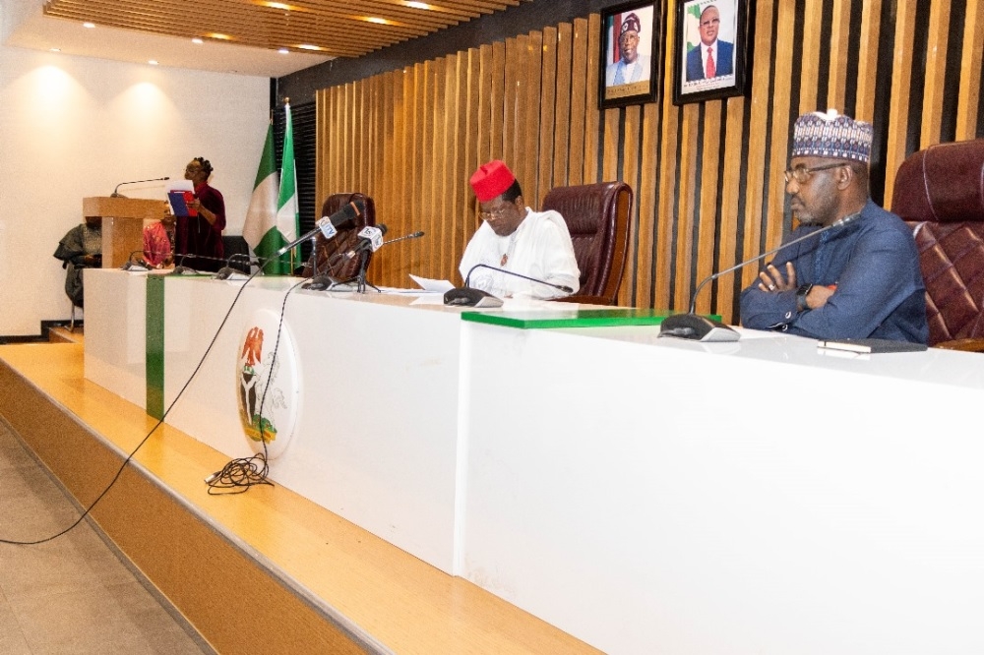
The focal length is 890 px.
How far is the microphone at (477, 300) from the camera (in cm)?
182.6
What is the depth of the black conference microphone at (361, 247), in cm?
232.0
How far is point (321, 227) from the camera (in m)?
2.355
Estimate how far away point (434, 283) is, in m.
2.354
